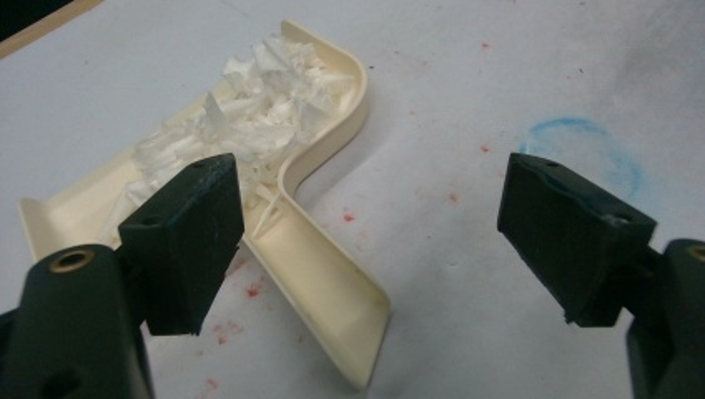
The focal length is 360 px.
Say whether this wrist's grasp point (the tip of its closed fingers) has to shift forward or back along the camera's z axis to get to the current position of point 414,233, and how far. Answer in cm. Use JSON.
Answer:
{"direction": "forward", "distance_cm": 4.3}

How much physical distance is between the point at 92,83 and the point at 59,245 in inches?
5.33

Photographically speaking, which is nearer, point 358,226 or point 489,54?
point 358,226

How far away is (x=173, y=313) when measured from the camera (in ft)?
0.240

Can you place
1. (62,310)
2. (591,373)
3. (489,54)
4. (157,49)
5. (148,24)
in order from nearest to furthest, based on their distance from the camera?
(62,310)
(591,373)
(489,54)
(157,49)
(148,24)

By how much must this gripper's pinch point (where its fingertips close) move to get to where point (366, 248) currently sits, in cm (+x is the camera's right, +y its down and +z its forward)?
(0.1, 2.5, 4.4)

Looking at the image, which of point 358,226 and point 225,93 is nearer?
point 358,226

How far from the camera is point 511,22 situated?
0.675 ft

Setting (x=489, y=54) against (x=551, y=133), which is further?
(x=489, y=54)

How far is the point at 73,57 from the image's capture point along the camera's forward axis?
0.284 m

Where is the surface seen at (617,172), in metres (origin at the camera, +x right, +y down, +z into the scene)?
(0.109, -0.011, 0.148)

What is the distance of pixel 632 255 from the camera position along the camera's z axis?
6.8cm

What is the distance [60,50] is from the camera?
0.293 m

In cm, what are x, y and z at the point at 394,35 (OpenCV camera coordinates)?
(2.6, -10.0, 22.0)

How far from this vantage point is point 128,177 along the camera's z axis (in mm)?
202

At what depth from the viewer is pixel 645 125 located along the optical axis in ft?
0.512

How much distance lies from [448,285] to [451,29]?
0.155m

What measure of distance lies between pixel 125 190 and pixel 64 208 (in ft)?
0.220

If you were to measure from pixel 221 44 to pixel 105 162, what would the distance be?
110 millimetres

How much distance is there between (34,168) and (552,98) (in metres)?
0.299

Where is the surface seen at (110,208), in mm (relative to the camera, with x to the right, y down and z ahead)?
(-128, 5, 190)

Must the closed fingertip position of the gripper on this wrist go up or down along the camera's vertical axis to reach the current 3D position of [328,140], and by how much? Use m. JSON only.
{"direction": "up", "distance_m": 0.023}

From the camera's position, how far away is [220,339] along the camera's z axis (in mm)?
144

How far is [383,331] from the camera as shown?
13.3 cm

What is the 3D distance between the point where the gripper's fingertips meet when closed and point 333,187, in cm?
6.5

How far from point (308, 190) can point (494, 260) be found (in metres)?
0.087

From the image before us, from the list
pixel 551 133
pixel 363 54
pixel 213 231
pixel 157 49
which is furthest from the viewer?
pixel 157 49
